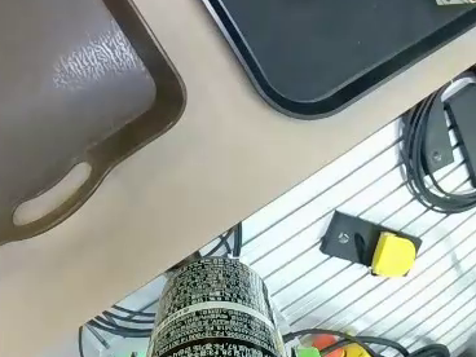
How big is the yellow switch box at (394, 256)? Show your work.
Real size ≈ 6.0 cm
Endpoints: (387, 277), (401, 236)
Size in the image = √((401 − 387)² + (277 − 236)²) = 43 px
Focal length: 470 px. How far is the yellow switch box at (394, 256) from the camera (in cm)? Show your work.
Distance = focal length × real size ÷ size in the image = 470 × 6.0 ÷ 43 = 65.6 cm
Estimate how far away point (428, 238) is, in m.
0.66
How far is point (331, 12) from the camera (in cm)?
37.2
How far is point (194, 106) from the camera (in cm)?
38.7
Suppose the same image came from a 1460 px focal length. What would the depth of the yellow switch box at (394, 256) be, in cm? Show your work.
Distance = focal length × real size ÷ size in the image = 1460 × 6.0 ÷ 43 = 203.7 cm
